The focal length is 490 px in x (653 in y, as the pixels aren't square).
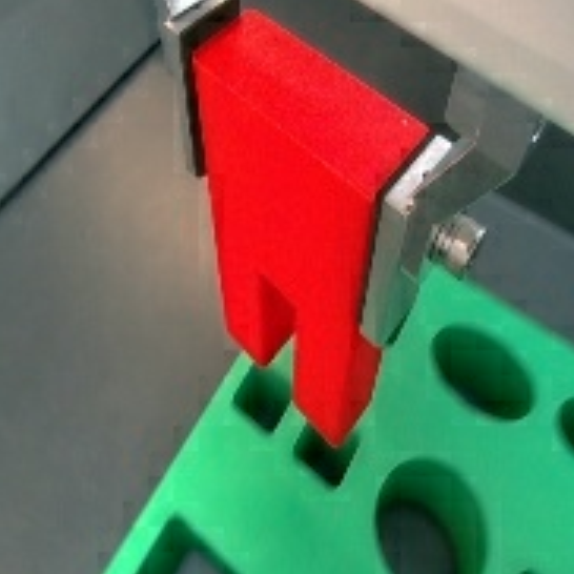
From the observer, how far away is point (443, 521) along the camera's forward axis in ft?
0.892

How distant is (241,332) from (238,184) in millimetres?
66

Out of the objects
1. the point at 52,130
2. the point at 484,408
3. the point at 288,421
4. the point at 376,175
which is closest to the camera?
the point at 376,175

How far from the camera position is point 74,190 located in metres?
0.400

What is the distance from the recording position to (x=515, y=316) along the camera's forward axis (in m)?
0.280

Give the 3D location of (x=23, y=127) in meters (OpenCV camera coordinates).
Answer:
(-0.221, -0.100, 0.407)

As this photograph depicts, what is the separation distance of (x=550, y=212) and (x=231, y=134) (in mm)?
315

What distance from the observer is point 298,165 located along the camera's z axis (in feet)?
0.396

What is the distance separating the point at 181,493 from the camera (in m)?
0.237

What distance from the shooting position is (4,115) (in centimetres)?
39.9

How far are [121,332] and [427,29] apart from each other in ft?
0.979

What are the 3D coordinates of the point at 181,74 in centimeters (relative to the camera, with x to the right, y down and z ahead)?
(-2.9, -4.4, 13.6)

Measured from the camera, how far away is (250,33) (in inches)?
5.40

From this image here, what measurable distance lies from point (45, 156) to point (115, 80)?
8.7 cm

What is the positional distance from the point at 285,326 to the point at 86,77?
34.0 cm

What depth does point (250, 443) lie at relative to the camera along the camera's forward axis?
0.249 meters

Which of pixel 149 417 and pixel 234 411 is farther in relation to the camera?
pixel 149 417

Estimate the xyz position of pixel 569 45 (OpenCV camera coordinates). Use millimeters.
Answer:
(36, -23, 66)

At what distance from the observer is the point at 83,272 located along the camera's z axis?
1.190ft

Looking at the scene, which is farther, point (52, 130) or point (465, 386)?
point (52, 130)

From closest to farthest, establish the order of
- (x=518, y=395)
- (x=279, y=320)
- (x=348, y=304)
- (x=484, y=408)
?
(x=348, y=304)
(x=279, y=320)
(x=518, y=395)
(x=484, y=408)

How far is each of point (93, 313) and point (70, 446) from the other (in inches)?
2.99

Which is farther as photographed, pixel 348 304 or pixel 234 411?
pixel 234 411
